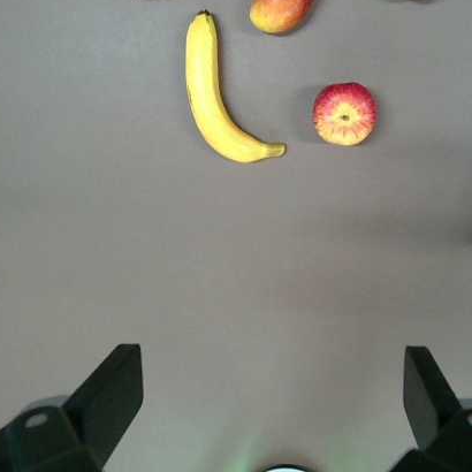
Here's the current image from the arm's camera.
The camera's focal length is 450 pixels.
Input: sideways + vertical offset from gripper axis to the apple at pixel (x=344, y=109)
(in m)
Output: Right: 0.059m; up: 0.134m
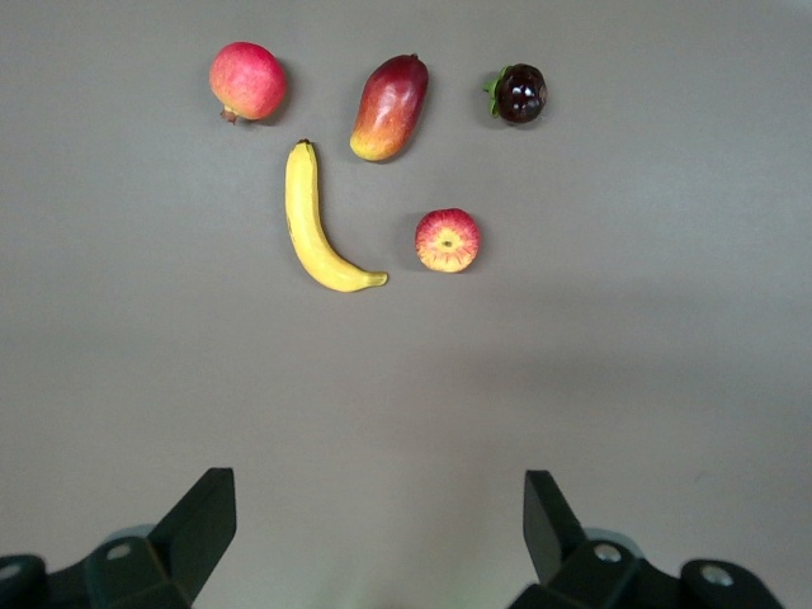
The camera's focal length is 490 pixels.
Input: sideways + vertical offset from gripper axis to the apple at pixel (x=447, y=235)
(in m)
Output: Right: 0.051m; up: 0.111m
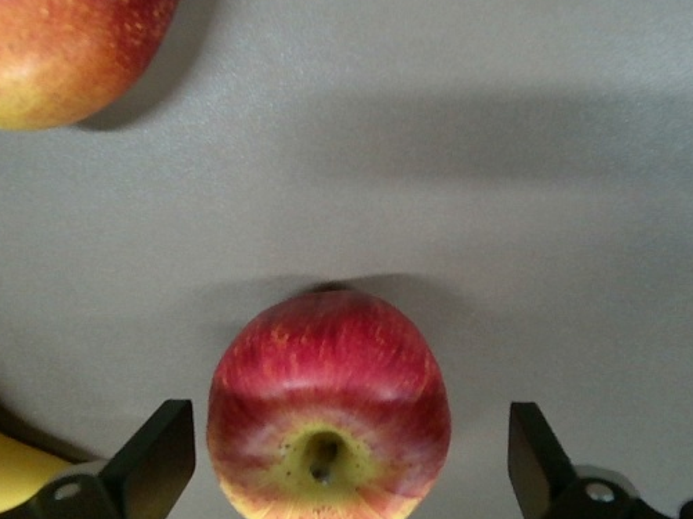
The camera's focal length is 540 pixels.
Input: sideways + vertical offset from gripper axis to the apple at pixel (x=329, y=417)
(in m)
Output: Left: 0.004m; up: 0.014m
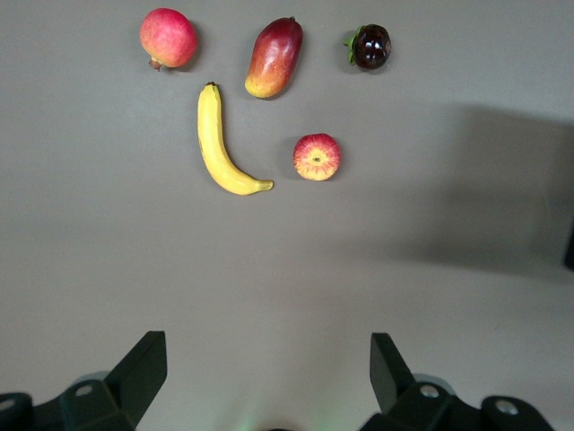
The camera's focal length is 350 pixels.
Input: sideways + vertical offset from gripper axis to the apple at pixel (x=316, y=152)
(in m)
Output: Right: 0.049m; up: 0.131m
